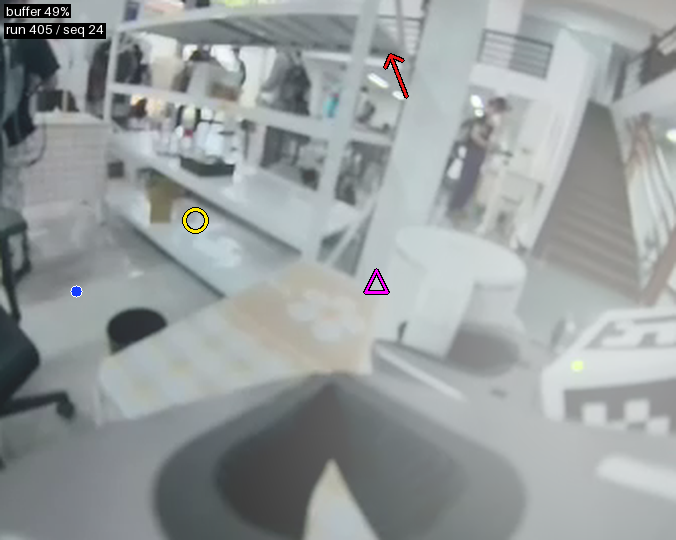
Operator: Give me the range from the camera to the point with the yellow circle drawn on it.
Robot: 196 cm
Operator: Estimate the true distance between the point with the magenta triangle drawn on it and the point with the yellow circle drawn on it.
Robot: 131 cm
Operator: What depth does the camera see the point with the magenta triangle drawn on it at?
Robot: 150 cm
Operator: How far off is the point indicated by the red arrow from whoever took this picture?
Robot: 123 cm
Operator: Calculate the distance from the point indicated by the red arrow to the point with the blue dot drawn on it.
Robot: 197 cm
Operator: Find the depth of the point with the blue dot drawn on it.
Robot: 128 cm
